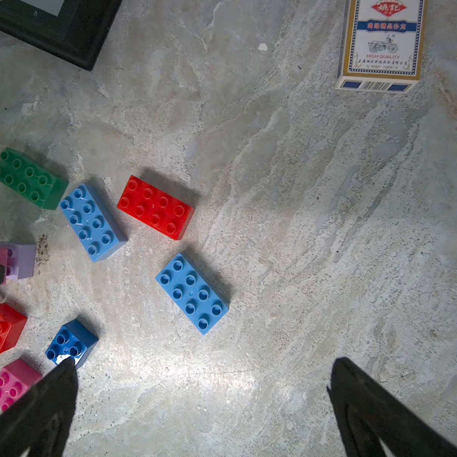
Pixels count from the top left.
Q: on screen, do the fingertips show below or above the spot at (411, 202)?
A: below
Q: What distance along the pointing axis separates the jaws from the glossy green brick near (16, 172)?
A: about 0.181 m
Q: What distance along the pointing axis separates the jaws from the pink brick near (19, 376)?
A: about 0.092 m
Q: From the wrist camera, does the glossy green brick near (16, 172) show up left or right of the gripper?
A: left
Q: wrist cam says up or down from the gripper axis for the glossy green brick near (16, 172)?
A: up
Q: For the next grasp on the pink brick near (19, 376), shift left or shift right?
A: left
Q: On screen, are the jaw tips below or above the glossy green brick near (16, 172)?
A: below
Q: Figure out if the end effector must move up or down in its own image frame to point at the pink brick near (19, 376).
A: down
